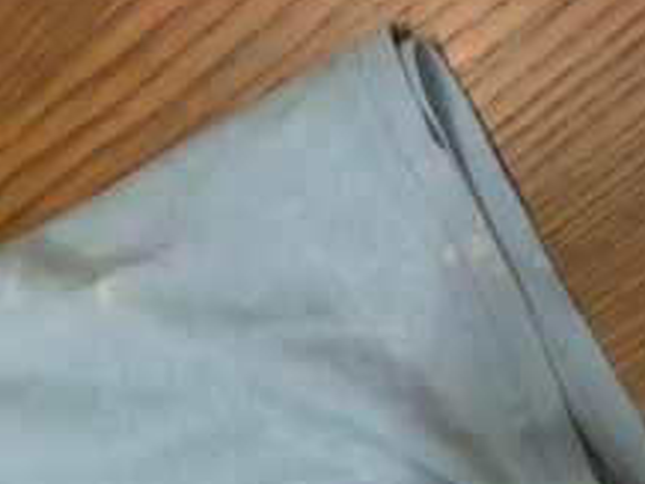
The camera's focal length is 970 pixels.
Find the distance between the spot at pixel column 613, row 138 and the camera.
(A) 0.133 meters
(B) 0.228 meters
B
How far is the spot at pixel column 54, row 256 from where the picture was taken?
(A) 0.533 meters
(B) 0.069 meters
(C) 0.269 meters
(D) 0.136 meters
C
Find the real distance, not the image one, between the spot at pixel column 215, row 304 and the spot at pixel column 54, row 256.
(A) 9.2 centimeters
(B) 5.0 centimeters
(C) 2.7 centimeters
B
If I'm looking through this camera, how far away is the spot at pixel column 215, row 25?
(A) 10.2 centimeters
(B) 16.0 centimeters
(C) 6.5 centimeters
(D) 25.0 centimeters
D
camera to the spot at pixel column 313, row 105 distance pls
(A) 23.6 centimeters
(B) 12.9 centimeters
A
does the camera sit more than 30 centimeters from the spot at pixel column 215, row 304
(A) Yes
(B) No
B
